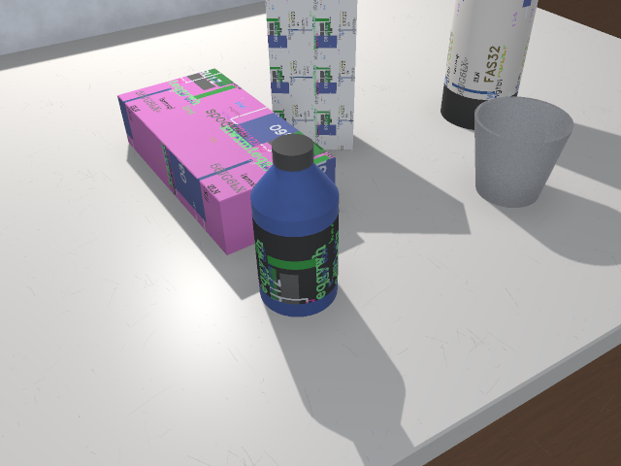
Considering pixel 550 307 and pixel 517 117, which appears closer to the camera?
pixel 550 307

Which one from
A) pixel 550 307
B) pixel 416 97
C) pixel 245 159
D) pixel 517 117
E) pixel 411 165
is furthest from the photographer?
pixel 416 97

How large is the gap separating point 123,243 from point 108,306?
0.08 meters

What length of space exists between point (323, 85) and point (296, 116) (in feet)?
0.15

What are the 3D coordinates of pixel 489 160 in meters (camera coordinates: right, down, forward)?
(0.170, -0.069, 0.571)

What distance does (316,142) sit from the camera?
680mm

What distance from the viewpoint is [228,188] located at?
0.52 metres

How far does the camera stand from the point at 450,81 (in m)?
0.71

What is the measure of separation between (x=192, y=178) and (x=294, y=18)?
191 millimetres

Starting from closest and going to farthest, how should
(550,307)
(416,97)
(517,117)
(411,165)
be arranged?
(550,307) → (517,117) → (411,165) → (416,97)

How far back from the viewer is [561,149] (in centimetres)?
55.5

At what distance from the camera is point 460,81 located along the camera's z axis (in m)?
0.69

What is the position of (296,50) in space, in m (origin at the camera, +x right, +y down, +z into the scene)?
(-0.014, -0.186, 0.614)

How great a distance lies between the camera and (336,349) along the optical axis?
1.514 ft

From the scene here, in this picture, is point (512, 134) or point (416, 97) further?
point (416, 97)

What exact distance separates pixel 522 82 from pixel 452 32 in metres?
0.19

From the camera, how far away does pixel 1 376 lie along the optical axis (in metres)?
0.45

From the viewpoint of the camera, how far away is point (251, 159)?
22.05 inches

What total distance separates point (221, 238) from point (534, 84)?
0.51 meters

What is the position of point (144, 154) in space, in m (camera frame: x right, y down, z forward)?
(-0.184, -0.086, 0.666)

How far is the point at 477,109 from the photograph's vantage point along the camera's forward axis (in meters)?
0.58

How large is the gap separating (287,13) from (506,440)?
1.05 metres

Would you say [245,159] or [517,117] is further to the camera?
[517,117]
